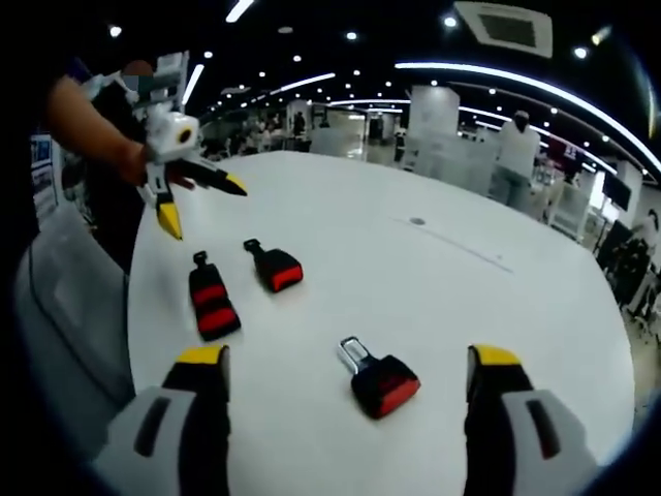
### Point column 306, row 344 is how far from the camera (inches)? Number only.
8.6

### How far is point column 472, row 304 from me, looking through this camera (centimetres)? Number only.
27.9

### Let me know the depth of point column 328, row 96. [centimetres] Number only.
518.6

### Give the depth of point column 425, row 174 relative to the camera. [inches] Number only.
46.8

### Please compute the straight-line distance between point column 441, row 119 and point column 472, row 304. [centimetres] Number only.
528.9

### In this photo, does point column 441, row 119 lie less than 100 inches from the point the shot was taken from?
No

